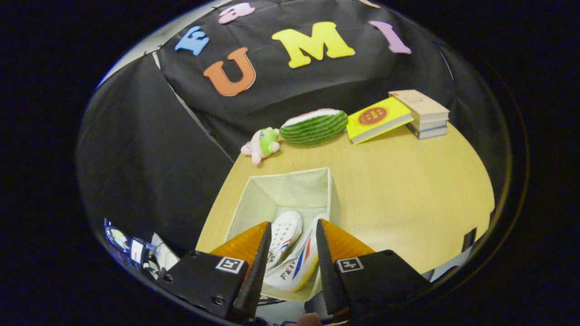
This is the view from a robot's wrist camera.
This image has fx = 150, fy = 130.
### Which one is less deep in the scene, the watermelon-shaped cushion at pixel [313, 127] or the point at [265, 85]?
watermelon-shaped cushion at pixel [313, 127]

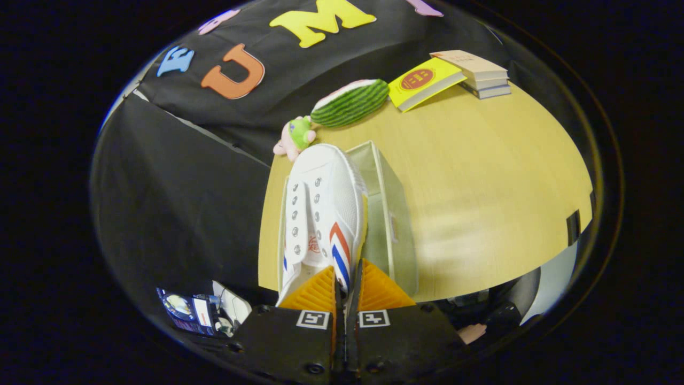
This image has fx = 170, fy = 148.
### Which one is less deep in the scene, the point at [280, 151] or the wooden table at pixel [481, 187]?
wooden table at pixel [481, 187]

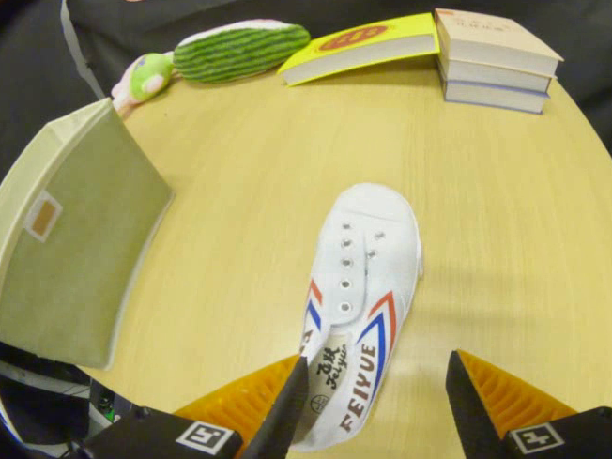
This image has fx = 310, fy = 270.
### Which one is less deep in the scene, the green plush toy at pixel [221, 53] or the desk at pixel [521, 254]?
desk

